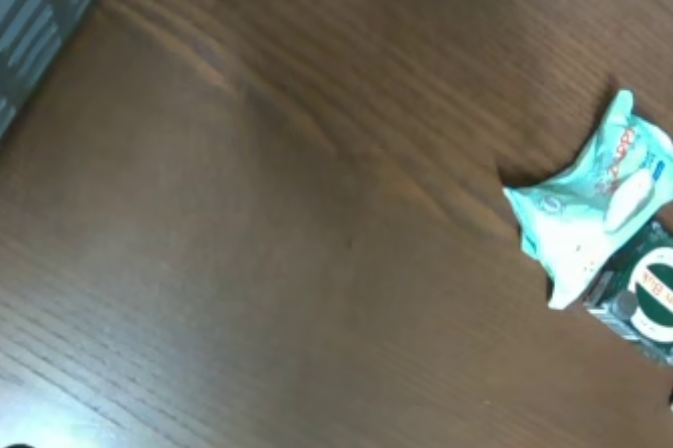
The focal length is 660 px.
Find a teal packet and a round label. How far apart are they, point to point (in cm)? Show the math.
Teal packet: at (585, 209), depth: about 36.3 cm
Round label: at (665, 282), depth: about 38.2 cm
Offset in the image plane: about 6.8 cm
Depth offset = 38.2 - 36.3 = 1.9 cm
Straight-line distance = sqrt(offset in the image plane^2 + depth offset^2) = sqrt(6.8^2 + 1.9^2) = 7.1 cm
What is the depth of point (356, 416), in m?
0.365
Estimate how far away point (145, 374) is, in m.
0.339
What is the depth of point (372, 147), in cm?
36.7
